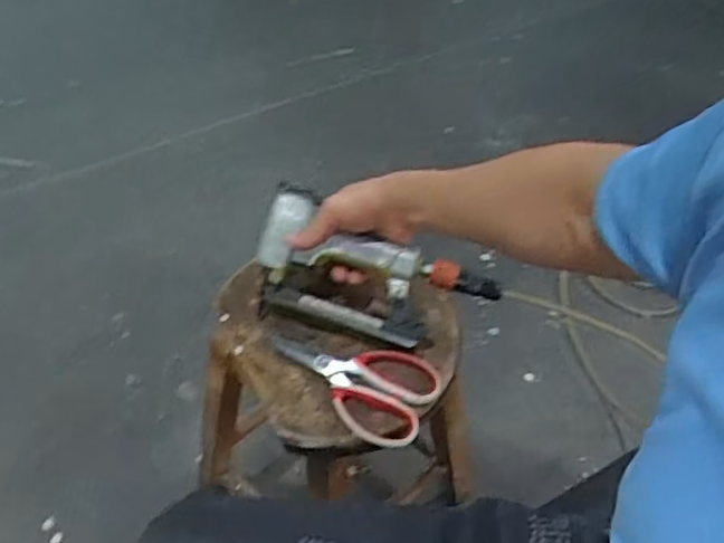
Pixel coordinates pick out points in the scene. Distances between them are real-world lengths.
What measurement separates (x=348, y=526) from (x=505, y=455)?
64.9 cm

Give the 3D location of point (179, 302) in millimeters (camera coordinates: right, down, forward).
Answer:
(-311, 52, 1217)

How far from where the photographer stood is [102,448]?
109.8 cm

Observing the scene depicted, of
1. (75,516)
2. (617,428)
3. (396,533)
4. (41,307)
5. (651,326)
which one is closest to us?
(396,533)

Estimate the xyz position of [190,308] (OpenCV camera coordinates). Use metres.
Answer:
(-0.295, 0.064, 1.231)

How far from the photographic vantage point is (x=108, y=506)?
1.079 m

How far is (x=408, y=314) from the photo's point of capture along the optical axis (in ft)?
2.394

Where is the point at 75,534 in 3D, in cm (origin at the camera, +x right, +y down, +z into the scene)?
(-42.0, 38.5, 104.7)

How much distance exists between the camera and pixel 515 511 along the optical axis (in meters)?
0.526

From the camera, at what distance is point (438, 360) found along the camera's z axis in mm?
731

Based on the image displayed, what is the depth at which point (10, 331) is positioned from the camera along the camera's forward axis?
132.5 centimetres

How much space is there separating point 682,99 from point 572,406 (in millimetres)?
973

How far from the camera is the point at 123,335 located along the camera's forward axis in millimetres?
1253

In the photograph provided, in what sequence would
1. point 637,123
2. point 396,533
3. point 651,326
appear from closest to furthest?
point 396,533
point 651,326
point 637,123

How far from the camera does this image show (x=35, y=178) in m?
1.549

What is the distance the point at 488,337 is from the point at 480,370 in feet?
0.223

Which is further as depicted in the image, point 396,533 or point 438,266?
point 438,266

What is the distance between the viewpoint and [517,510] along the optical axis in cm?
52.7

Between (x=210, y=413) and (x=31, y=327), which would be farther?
(x=31, y=327)

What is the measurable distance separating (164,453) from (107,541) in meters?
0.148

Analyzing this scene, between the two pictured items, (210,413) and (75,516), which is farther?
(75,516)

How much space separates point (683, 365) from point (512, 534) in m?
0.231

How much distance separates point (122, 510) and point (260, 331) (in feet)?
1.669
